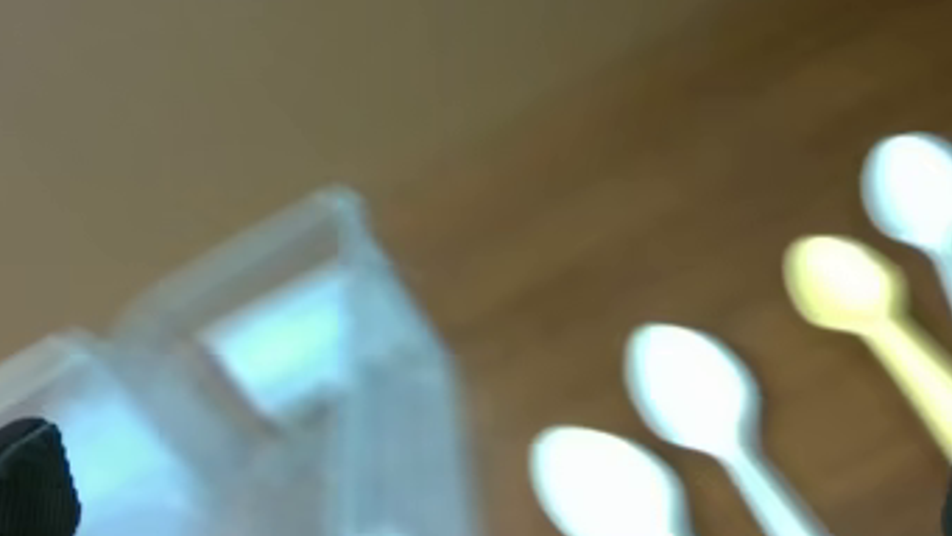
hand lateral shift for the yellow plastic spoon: 125 mm right
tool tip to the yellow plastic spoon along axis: 218 mm
